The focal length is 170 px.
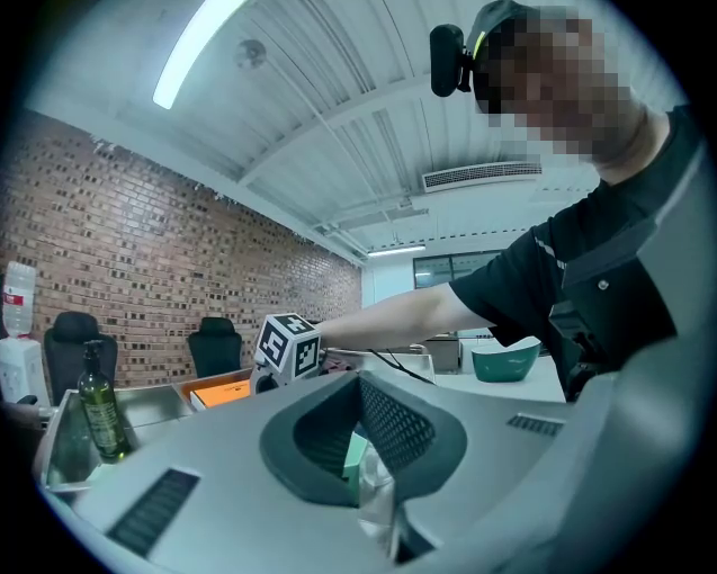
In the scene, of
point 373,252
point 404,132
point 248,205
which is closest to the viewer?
point 404,132

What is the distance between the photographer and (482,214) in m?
3.58

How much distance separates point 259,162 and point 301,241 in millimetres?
2019

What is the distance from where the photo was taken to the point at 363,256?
6.38 m

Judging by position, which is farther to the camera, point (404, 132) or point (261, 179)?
point (261, 179)

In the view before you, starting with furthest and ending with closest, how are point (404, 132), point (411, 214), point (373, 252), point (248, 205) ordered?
point (373, 252), point (411, 214), point (248, 205), point (404, 132)

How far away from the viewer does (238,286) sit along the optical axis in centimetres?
246.3

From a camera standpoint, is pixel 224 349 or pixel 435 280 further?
pixel 435 280

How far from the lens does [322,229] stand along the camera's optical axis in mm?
4437

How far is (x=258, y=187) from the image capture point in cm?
292.6

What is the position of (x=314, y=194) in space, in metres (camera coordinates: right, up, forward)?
(-0.959, 2.007, 3.323)

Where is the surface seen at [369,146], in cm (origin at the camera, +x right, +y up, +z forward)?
(16.6, 220.2, 218.7)

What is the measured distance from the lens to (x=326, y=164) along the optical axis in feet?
8.34

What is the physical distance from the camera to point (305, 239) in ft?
13.37

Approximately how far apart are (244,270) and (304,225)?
6.269 ft

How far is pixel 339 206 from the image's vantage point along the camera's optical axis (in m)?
3.81

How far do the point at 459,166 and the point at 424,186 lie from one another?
87.7 cm

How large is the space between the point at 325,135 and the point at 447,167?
6.986 ft

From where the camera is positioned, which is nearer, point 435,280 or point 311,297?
point 311,297

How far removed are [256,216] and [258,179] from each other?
780 mm

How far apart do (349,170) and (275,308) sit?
2979 millimetres

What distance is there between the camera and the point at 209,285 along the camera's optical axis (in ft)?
6.65

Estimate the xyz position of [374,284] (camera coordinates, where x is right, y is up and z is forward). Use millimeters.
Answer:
(595, 107, 6347)
